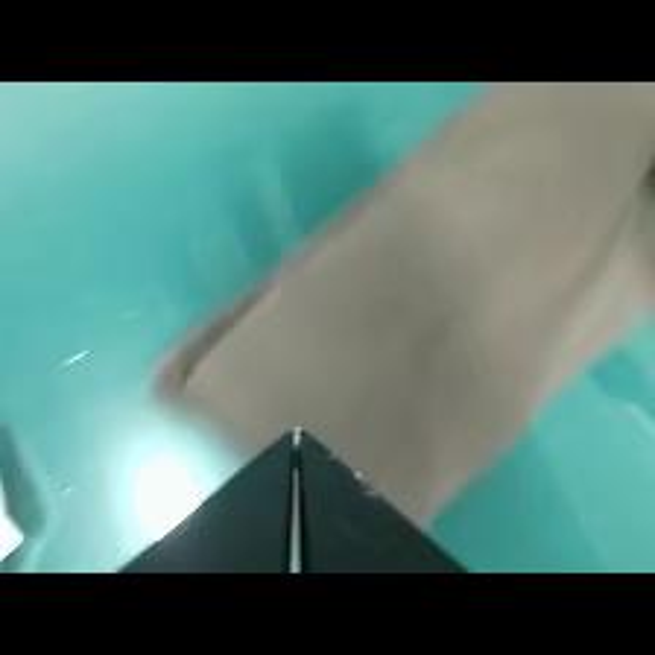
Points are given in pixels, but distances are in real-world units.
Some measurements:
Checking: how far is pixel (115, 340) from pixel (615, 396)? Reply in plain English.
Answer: A string stretched from pixel (115, 340) to pixel (615, 396) would measure 317 millimeters.
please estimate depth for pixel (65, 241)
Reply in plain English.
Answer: Relative to the camera, pixel (65, 241) sits at a depth of 456 millimeters.
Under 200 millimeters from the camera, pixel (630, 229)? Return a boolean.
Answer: False
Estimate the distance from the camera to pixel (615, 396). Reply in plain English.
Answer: The photo places pixel (615, 396) at a depth of 441 millimeters.
